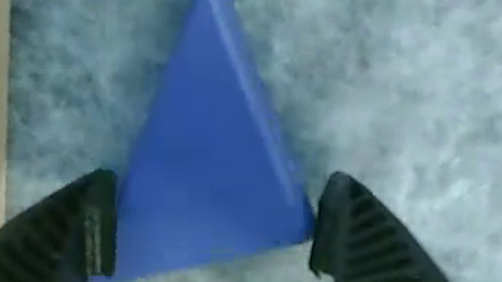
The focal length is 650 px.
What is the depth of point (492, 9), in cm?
11.1
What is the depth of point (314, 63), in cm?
11.6
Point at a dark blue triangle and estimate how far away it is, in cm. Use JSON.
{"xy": [214, 191], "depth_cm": 11.4}
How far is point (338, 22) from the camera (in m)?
0.113
